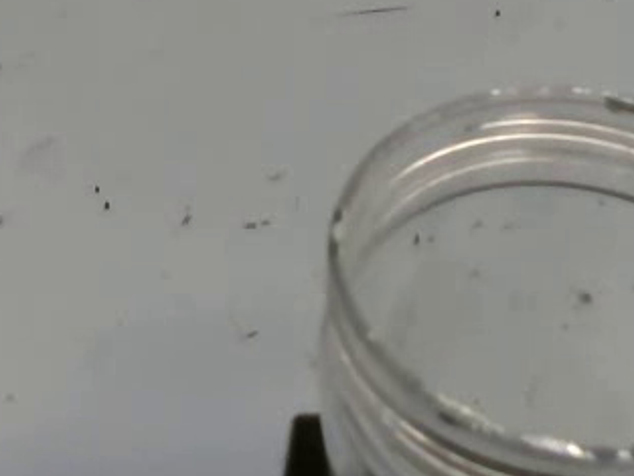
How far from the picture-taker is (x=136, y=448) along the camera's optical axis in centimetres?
36.3

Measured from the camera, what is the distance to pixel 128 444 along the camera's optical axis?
36.4 cm

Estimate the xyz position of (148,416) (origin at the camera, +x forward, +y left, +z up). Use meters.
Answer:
(0.371, 0.051, -0.054)

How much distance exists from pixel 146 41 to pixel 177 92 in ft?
0.129

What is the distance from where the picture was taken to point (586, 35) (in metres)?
0.472

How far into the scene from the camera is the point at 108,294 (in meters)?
0.409

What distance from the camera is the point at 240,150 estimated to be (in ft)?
1.483

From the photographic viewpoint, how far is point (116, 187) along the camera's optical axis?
0.447m

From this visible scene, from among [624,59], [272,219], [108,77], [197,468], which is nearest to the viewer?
[197,468]

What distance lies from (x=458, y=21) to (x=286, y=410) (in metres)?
0.197

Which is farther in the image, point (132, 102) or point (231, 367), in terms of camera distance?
point (132, 102)

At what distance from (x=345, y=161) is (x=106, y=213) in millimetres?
88

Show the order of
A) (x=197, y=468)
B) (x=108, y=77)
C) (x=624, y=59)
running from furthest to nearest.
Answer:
(x=108, y=77) > (x=624, y=59) > (x=197, y=468)

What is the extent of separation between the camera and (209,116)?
0.469 m

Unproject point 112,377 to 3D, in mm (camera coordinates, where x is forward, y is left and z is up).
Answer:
(383, 64, -44)

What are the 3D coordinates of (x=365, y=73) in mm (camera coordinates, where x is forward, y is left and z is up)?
(475, -19, 64)

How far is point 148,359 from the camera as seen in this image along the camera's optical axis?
387 millimetres

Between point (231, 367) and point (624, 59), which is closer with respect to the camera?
point (231, 367)

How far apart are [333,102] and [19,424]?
172 millimetres

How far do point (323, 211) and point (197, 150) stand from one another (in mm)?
61

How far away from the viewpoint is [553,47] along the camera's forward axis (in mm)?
470

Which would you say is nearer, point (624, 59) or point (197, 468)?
point (197, 468)

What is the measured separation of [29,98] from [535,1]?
20.6cm
